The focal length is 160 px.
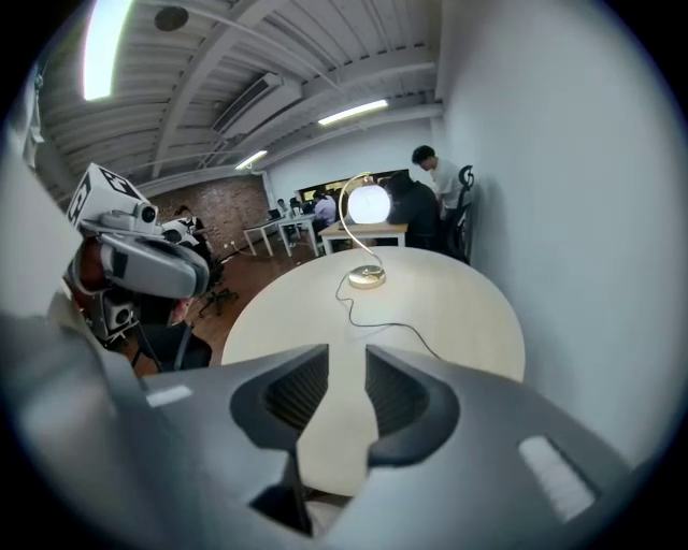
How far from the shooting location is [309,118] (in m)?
2.809

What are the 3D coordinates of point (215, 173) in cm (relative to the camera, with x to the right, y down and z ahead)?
(-359.2, -256.5, 333.0)

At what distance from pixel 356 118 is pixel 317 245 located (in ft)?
9.390

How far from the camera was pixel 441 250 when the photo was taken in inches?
52.85

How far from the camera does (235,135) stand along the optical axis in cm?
226.0

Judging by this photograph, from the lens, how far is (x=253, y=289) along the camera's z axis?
2.315 m

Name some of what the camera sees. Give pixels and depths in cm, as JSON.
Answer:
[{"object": "globe", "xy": [370, 202], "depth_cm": 44.8}]

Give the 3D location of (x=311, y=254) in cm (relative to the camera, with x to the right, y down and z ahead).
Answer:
(-71.4, -26.2, 318.9)

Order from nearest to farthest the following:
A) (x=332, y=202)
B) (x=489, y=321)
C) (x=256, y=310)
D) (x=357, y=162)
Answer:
(x=489, y=321) < (x=256, y=310) < (x=332, y=202) < (x=357, y=162)

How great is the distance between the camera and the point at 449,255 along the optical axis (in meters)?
1.318

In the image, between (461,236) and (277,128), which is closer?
(461,236)

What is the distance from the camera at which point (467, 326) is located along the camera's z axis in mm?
362

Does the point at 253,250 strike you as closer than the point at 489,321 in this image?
No

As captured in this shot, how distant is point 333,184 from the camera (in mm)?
4102

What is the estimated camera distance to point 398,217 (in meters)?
1.288

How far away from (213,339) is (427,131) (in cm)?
507.2

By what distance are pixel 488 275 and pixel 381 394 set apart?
1.530 metres

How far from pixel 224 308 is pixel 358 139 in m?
4.372
